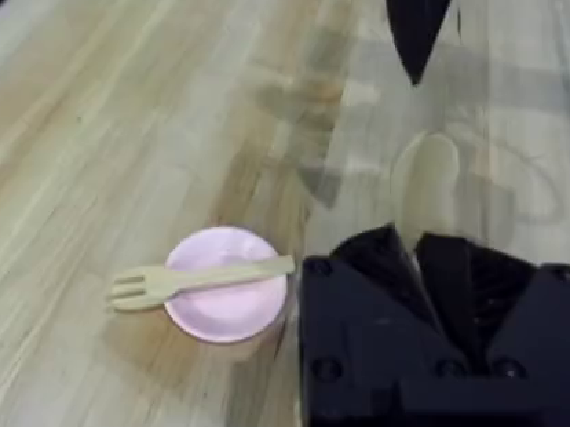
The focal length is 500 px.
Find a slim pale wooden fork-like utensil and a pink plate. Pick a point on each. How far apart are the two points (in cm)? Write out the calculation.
Slim pale wooden fork-like utensil: pixel (148, 287), depth ≈ 30.1 cm
Pink plate: pixel (223, 314), depth ≈ 31.2 cm
Difference in the image plane ≈ 4.8 cm
Depth difference = 31.2 - 30.1 = 1.1 cm
Distance = sqrt(difference in the image plane^2 + depth difference^2) = sqrt(4.8^2 + 1.1^2) = 4.9 cm
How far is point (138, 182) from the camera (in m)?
0.364
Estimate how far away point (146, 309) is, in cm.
31.2
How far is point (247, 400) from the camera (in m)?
0.290
